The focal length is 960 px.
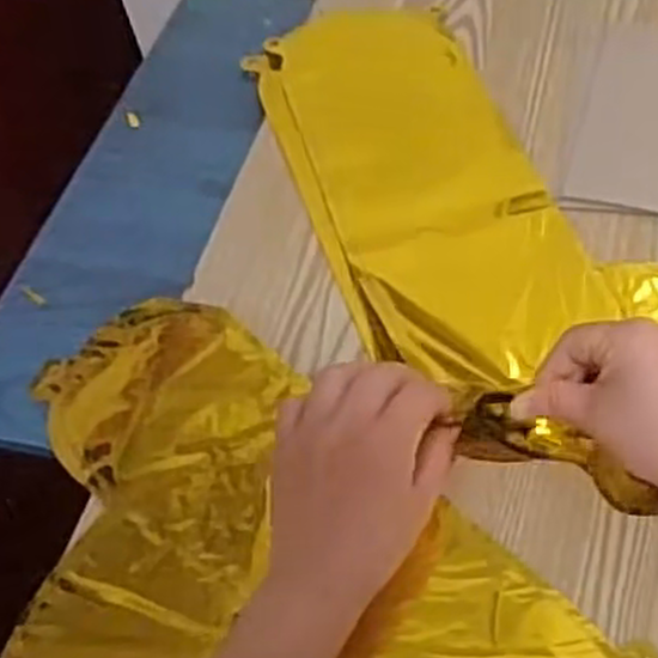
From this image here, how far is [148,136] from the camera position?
690mm

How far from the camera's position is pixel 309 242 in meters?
0.586

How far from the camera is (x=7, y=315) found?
1.983ft

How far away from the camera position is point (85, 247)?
2.097 feet

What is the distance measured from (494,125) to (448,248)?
4.36 inches

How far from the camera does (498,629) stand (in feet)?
1.358

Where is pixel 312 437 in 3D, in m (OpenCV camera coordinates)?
(-0.006, 0.049, 0.433)

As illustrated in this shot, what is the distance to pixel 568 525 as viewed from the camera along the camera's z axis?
0.447 meters

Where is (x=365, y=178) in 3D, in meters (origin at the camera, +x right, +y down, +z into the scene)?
(0.026, -0.087, 0.608)

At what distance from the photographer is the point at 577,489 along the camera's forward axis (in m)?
0.457

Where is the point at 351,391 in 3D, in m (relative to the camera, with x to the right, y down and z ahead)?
(0.011, 0.029, 0.441)

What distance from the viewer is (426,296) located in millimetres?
535

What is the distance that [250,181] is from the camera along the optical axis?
2.043ft
